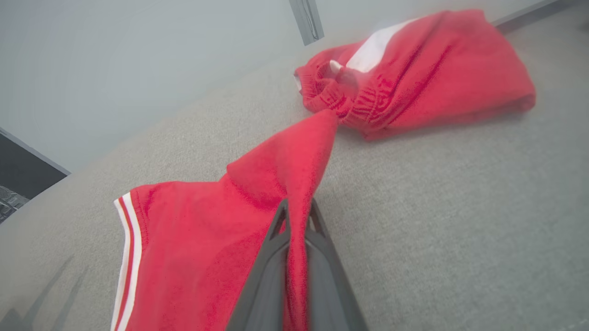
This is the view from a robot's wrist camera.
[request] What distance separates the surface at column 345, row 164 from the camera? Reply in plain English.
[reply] Close to 18.4 centimetres.
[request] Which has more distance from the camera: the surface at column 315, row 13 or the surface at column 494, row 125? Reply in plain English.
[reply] The surface at column 315, row 13 is further away.
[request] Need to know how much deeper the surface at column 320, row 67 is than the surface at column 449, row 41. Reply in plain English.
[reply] The surface at column 320, row 67 sits 5.3 centimetres further back.
